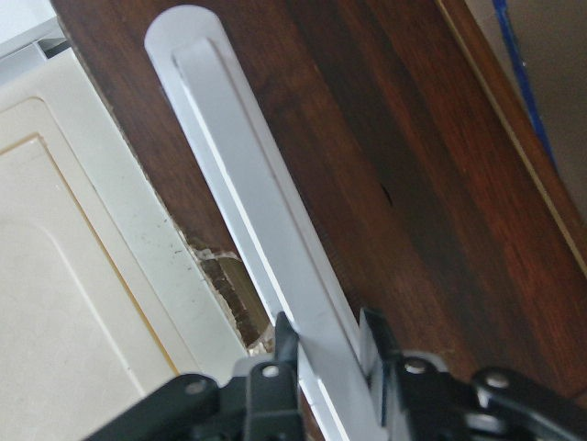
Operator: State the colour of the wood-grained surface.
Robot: The wood-grained surface is dark reddish brown.
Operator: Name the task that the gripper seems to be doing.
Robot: Gripping a long bar or handle.
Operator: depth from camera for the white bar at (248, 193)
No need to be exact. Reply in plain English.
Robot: Close to 0.15 m.
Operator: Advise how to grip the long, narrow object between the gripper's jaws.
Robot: Hold it firmly across its narrow width.
